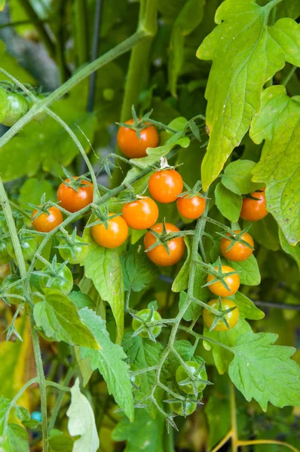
How far is the green leaf at [109, 361] from where the picture was taken?
A) 63.5 centimeters
B) 27.8 centimeters
C) 42.0 centimeters
C) 42.0 centimeters
Tell me the distance between the camera and the unripe green tomato at [57, 281].
A) 71.8 centimeters
B) 41.1 centimeters
B) 41.1 centimeters
Depth reading at the point at [50, 313]?
A) 39.9 centimeters
B) 12.3 centimeters
C) 72.1 centimeters
D) 22.1 centimeters
A) 39.9 centimeters
Give me the direct distance from the tomato calyx at [216, 273] to the green leaf at [109, 361].
A) 8.4 centimeters
B) 4.2 centimeters
C) 2.1 centimeters
D) 16.9 centimeters
A) 8.4 centimeters
How far away does the cherry tomato at [160, 250] sit from the point where this was shot?
A) 83.1 centimeters
B) 46.9 centimeters
B) 46.9 centimeters
Would the tomato calyx at [216, 273] be more than 20 centimeters from the camera in this shot?
A) Yes
B) No
A) Yes
distance from camera to the point at [228, 198]?
A) 14.1 centimeters
B) 31.6 centimeters
C) 47.3 centimeters
D) 21.1 centimeters
C) 47.3 centimeters
